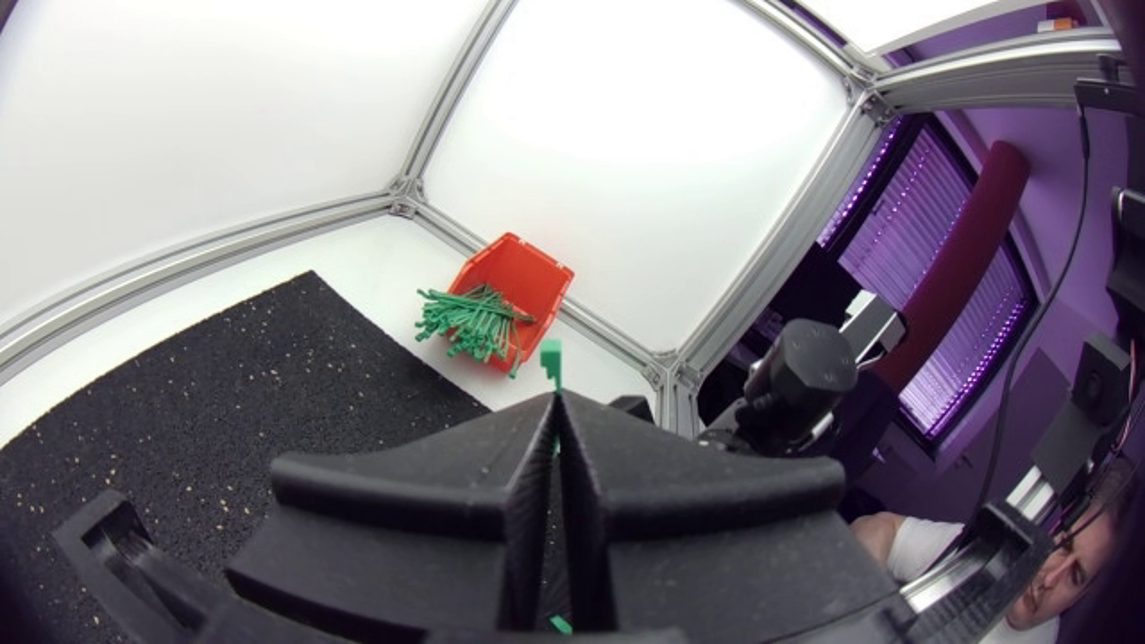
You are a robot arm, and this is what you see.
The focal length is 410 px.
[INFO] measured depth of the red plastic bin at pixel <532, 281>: 724 mm.
